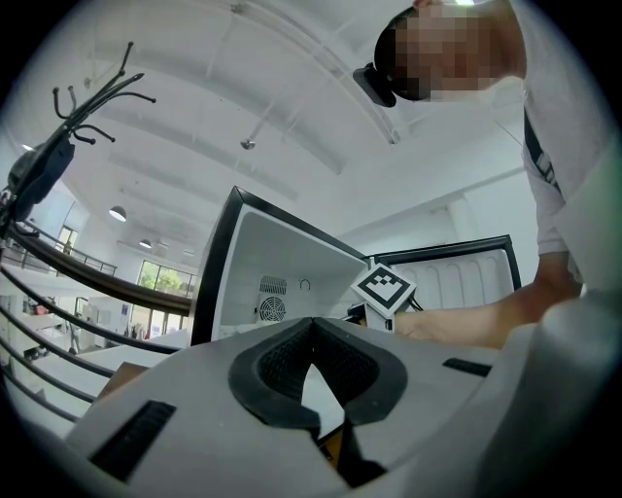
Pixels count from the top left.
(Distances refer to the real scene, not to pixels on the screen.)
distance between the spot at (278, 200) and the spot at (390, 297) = 4.16 m
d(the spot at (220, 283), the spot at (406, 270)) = 0.43 m
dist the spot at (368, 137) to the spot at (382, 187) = 1.04 m
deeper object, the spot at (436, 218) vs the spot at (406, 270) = The spot at (436, 218)
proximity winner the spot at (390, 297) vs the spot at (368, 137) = The spot at (390, 297)
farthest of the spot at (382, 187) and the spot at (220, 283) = The spot at (382, 187)
